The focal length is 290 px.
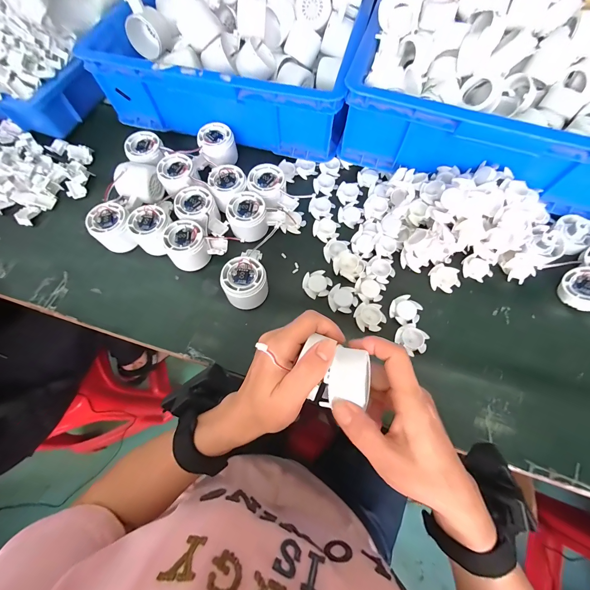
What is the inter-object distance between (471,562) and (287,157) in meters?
0.538

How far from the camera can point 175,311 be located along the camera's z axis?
41.2 cm

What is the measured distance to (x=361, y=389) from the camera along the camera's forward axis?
0.218 m

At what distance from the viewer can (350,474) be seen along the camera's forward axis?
18.33 inches

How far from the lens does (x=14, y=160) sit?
485 mm

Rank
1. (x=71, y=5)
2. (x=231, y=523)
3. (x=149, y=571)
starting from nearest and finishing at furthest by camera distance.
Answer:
(x=149, y=571) → (x=231, y=523) → (x=71, y=5)

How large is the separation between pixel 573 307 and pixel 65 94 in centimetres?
84.9

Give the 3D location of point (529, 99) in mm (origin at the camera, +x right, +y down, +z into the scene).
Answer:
(347, -289, 422)

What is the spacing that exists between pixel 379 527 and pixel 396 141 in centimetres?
59.8

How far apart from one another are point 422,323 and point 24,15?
0.737 m

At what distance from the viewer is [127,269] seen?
0.426 metres

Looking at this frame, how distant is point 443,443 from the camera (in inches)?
8.29

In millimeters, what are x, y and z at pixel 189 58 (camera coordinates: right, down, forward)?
(-168, -375, 453)

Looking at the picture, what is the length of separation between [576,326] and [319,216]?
0.383 meters

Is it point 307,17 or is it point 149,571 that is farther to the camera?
point 307,17

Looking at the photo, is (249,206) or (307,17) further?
(307,17)

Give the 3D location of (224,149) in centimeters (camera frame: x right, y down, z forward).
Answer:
(-11.4, -23.7, 46.4)

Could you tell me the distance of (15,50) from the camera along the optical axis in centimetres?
45.4

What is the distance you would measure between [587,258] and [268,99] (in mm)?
508

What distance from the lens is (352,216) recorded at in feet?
1.482

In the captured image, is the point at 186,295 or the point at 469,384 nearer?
the point at 469,384

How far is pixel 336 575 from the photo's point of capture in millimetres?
202

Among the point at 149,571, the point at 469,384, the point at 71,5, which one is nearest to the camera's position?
the point at 149,571
